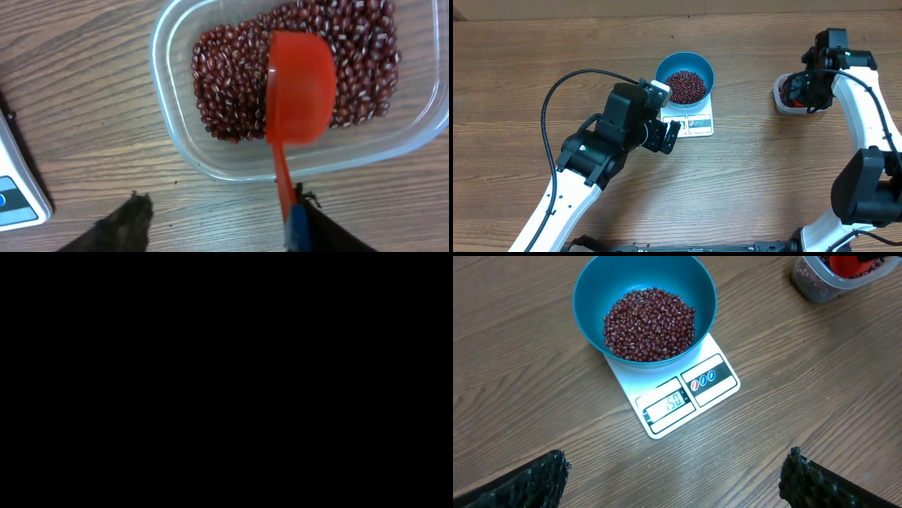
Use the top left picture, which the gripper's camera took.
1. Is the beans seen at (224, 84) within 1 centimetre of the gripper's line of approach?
No
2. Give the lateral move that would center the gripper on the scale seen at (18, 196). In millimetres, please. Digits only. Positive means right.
-204
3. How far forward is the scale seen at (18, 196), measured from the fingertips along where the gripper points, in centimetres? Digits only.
10.1
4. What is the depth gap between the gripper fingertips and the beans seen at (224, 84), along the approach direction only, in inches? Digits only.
3.7
